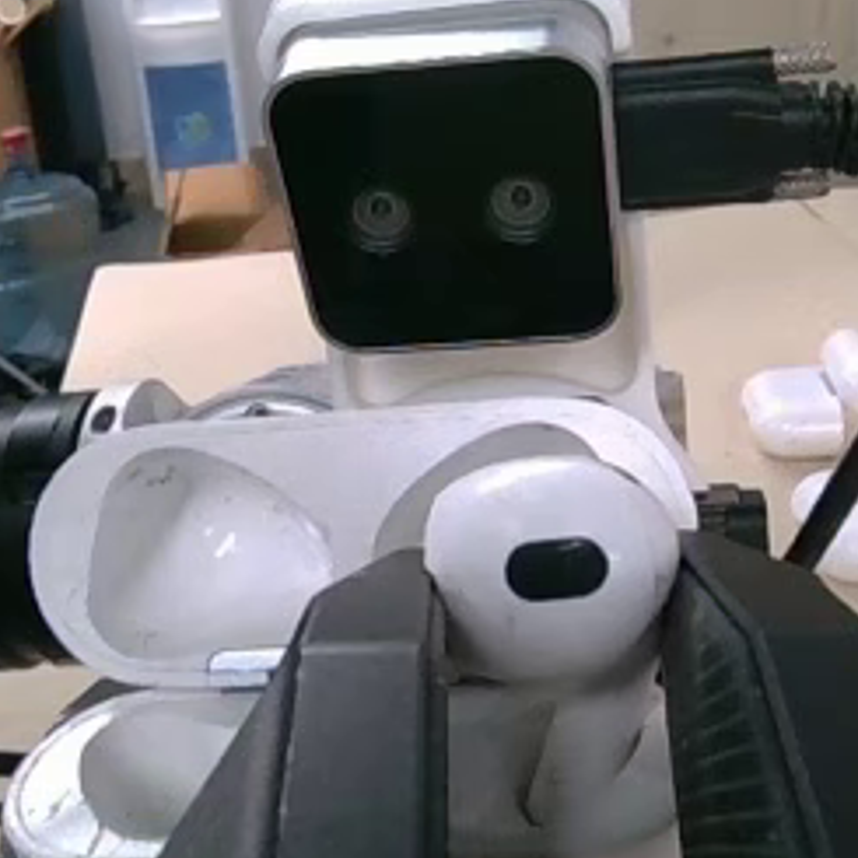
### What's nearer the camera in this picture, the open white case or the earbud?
The earbud

